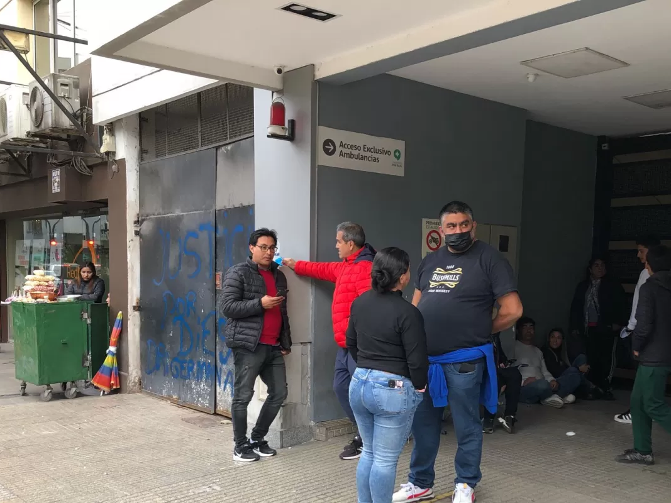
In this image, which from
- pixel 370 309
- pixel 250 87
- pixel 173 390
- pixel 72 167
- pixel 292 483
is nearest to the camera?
pixel 370 309

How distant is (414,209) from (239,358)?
2.31m

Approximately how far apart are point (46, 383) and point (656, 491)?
254 inches

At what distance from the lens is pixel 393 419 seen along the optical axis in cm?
334

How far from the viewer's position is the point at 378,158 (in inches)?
223

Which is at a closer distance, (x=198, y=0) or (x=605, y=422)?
(x=198, y=0)

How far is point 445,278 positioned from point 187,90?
11.9ft

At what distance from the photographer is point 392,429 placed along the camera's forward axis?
131 inches

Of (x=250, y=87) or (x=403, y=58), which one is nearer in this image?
(x=403, y=58)

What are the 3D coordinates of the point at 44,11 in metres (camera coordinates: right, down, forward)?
(-5.16, -4.25, 10.49)

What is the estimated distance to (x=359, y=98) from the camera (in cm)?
556

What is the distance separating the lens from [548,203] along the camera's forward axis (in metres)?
7.88

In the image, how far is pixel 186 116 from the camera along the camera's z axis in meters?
7.10

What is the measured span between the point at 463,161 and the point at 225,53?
2800 mm

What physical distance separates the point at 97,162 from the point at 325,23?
5.09 metres

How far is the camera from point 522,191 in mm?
7536

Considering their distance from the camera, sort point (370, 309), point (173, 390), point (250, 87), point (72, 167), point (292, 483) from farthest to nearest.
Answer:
point (72, 167), point (173, 390), point (250, 87), point (292, 483), point (370, 309)

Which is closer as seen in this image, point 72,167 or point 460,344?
point 460,344

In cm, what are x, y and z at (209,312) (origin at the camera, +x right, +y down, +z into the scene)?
(-141, 68, 668)

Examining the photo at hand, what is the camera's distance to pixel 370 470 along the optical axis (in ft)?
11.2

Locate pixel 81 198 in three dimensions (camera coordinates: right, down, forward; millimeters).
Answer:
(-3733, -771, 8713)

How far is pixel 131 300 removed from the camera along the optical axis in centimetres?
779

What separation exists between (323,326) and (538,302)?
11.9ft
